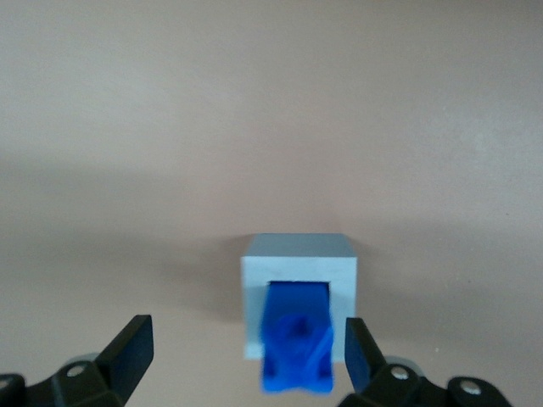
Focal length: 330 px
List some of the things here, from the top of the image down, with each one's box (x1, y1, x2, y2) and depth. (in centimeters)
1. light blue box: [242, 233, 357, 361], 25.9 cm
2. blue plastic piece: [260, 282, 333, 393], 21.4 cm

